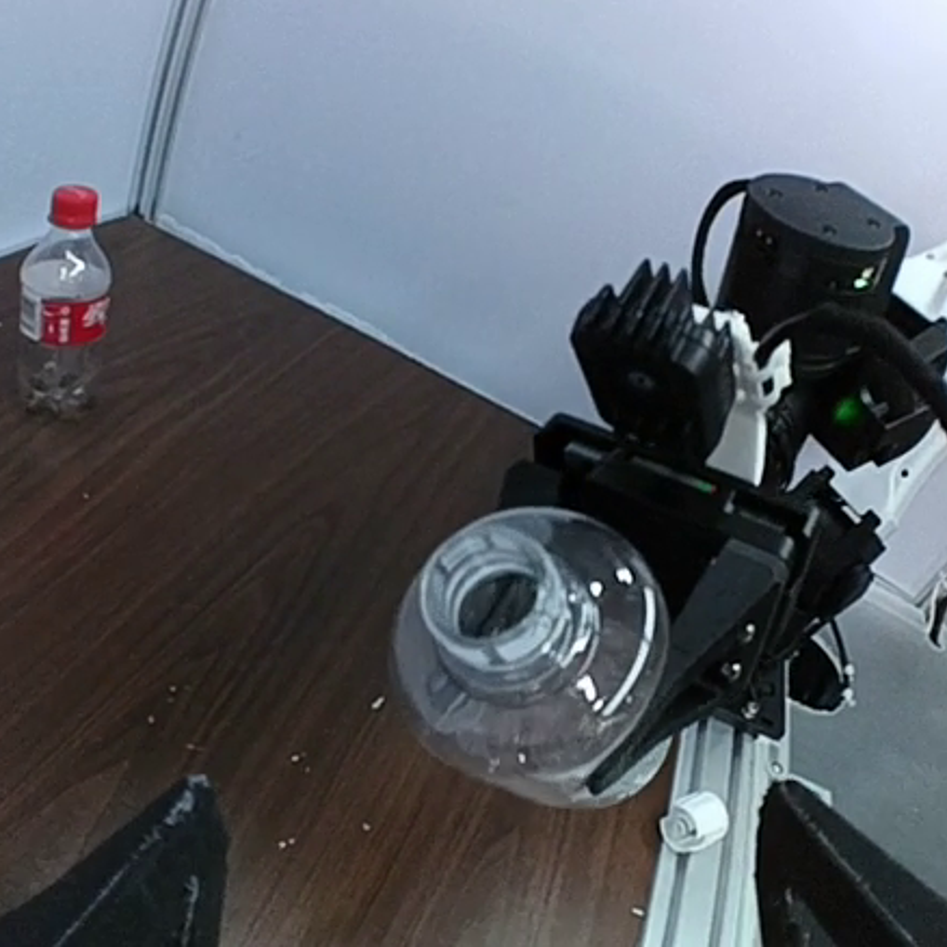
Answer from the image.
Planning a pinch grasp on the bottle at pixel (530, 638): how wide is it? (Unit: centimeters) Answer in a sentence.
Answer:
I'd estimate 6.1 centimetres.
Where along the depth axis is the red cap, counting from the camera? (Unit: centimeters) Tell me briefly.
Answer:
Estimated at 37.0 centimetres.
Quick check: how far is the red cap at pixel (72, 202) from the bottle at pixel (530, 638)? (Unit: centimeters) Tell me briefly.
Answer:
Best guess: 39.0 centimetres.
